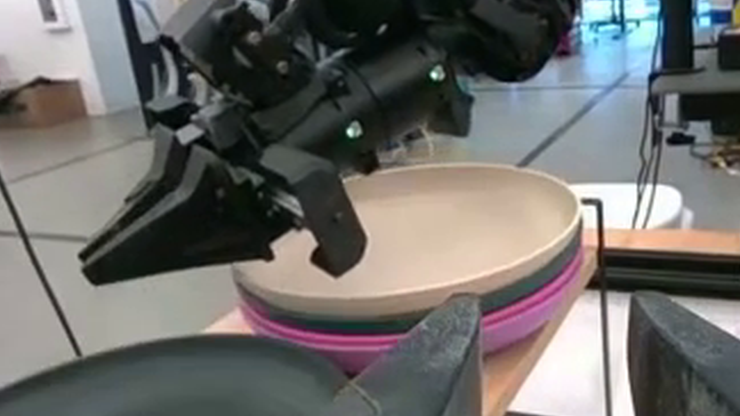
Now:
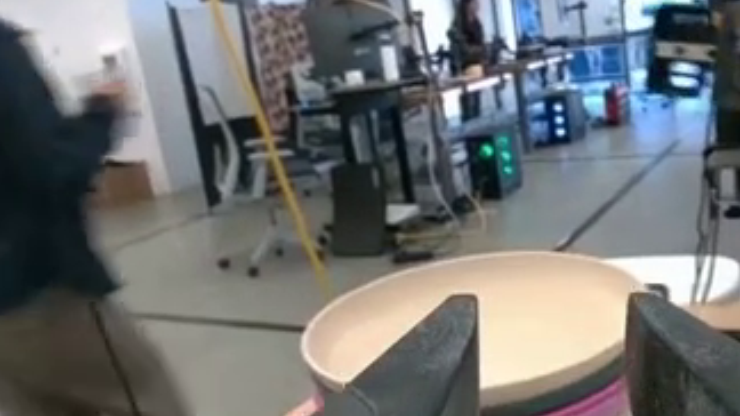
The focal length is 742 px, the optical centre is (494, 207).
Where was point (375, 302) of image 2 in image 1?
hidden
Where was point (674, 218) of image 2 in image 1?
[621, 146]
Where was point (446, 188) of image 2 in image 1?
hidden
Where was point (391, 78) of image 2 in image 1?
hidden
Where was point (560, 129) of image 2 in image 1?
hidden
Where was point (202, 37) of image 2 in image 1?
out of view
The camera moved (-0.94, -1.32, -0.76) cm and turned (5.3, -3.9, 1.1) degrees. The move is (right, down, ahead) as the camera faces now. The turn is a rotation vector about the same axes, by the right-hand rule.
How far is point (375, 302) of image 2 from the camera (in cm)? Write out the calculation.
In image 1: hidden, so can't triangulate
Depth ≈ 48.4 cm
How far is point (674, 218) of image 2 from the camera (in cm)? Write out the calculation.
In image 1: (621, 146)
Lens distortion: small
Corrected for the turn = (621, 146) rotated by (-5.3, 3.9, -1.1) degrees = (673, 211)
Disparity in y = 211 − 218 = -7 px, too small to triangulate
Depth ≈ 399.6 cm
